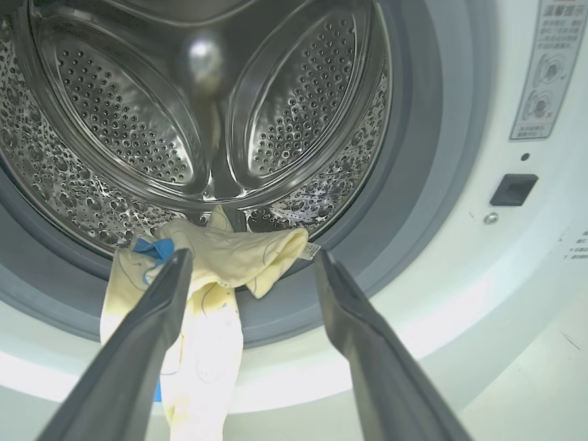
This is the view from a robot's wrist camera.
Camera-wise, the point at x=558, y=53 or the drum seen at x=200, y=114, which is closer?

The point at x=558, y=53.

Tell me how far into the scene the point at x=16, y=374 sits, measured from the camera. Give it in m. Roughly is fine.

Approx. 0.24 m.

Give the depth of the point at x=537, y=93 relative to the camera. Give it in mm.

Approx. 177 mm.

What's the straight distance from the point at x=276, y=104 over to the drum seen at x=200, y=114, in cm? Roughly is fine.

Approx. 12 cm.

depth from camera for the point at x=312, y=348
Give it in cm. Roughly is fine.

Approx. 30 cm.

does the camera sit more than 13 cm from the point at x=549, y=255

Yes.

